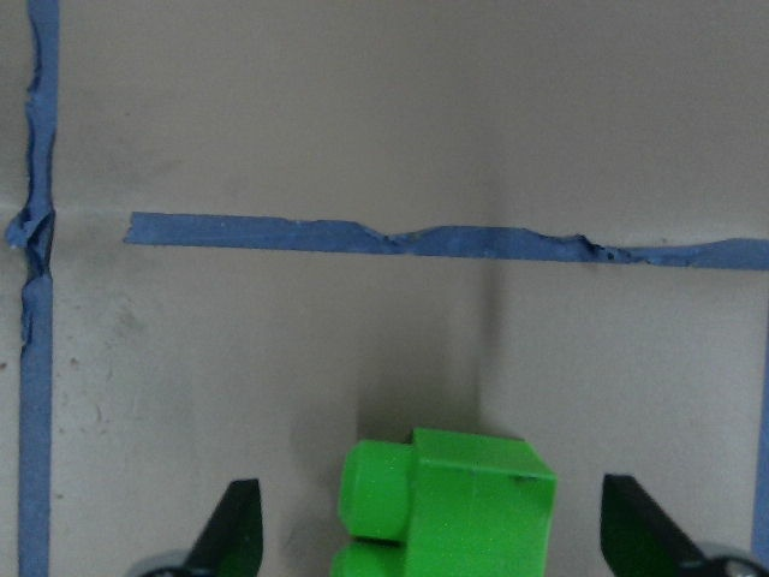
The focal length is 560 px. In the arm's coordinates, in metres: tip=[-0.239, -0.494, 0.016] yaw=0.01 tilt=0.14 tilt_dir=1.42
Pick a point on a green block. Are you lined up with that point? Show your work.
Green block: at (470, 493)
Going straight down, the gripper lands at: (428, 489)
Gap right in the picture ≈ 0.011 m
Gap up in the picture ≈ 0.003 m
Picture right, in the arm's axes = (cos(yaw), sin(yaw)) = (cos(0.01), sin(0.01)) = (1.000, 0.010)
Picture up, in the arm's axes = (-sin(yaw), cos(yaw)) = (-0.010, 1.000)
Move = gap right × picture right + gap up × picture up = 0.011 × (1.000, 0.010) + 0.003 × (-0.010, 1.000) = (0.011, 0.003) m
Goal = tip + move = (-0.239, -0.494) + (0.011, 0.003) = (-0.228, -0.491) m
Distance to move = √(0.011² + 0.003²) = 0.011 m
Lined up (within 0.02 m)? 0.011 < 0.02, so yes
